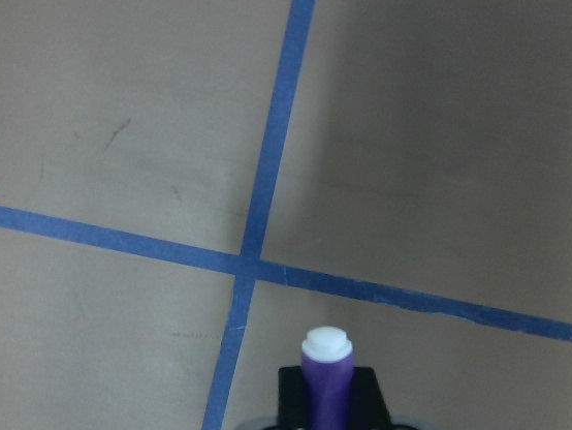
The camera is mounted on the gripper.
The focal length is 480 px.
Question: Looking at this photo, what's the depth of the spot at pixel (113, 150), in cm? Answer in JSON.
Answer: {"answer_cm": 22.2}

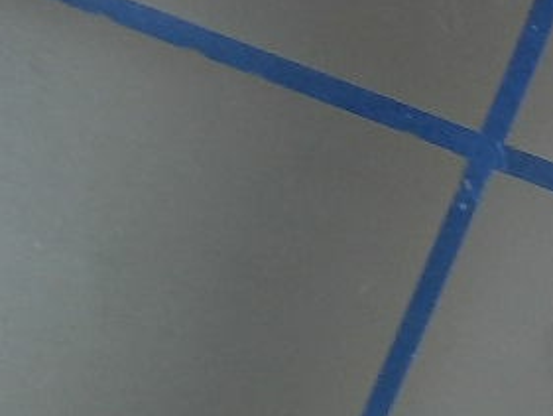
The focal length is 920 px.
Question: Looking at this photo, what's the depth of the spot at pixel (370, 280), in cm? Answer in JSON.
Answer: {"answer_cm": 35.2}

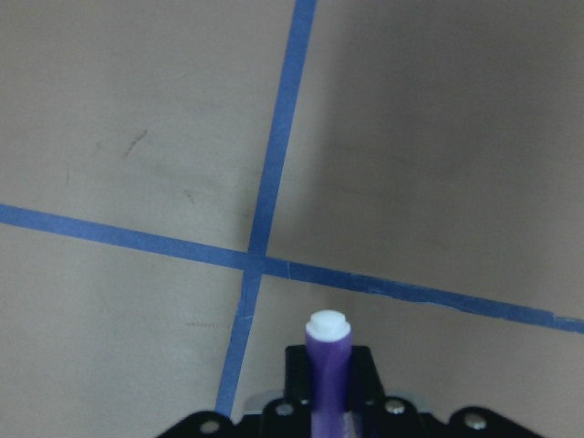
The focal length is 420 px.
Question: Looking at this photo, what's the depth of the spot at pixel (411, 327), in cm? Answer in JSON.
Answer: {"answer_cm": 24.4}

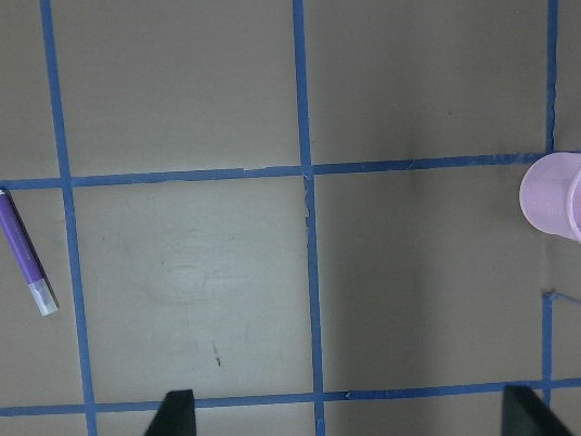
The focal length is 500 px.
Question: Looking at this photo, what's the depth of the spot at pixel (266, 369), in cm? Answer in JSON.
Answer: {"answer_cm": 52.6}

